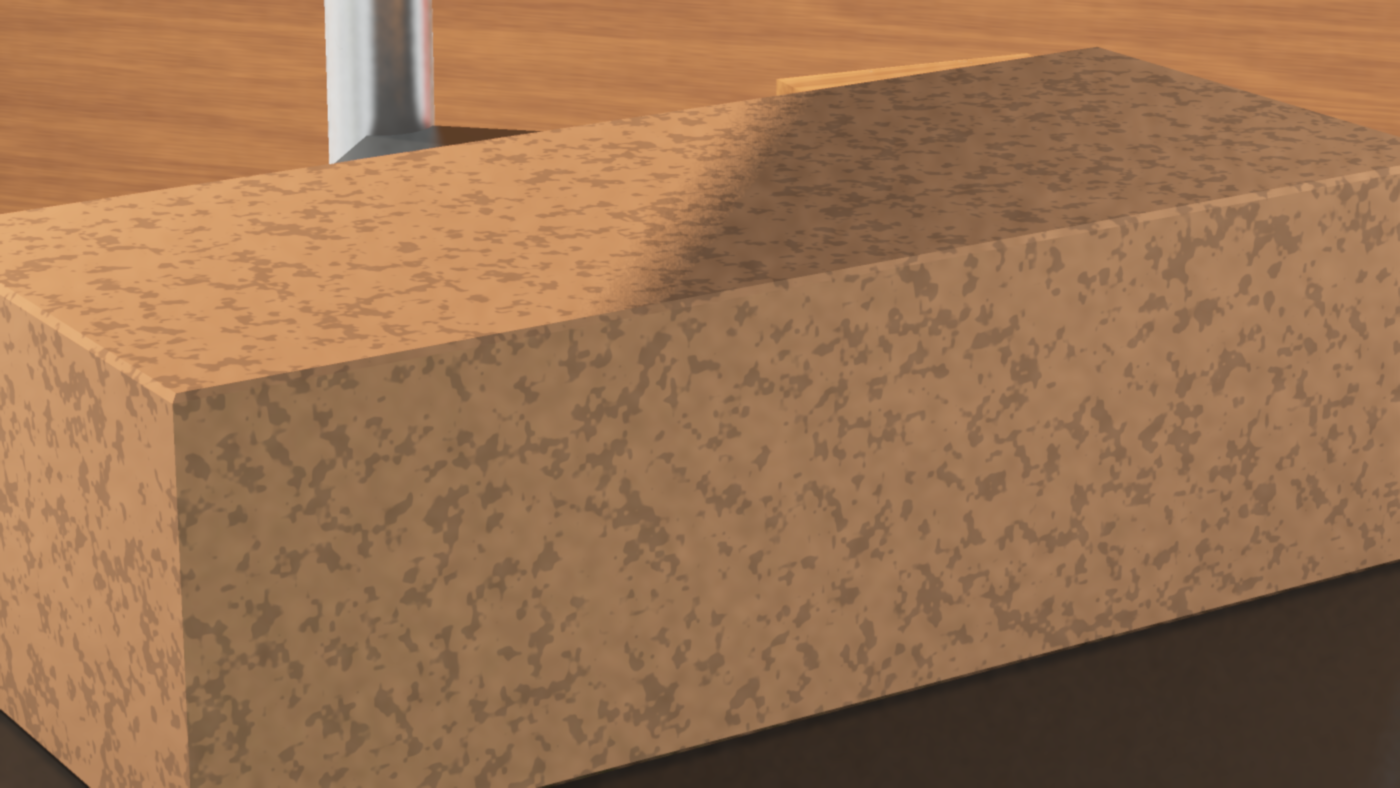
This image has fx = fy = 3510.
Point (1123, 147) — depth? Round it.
~46 centimetres

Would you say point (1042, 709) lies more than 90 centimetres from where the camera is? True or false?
false

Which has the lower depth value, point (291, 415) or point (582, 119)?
point (291, 415)

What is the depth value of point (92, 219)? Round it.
~43 centimetres

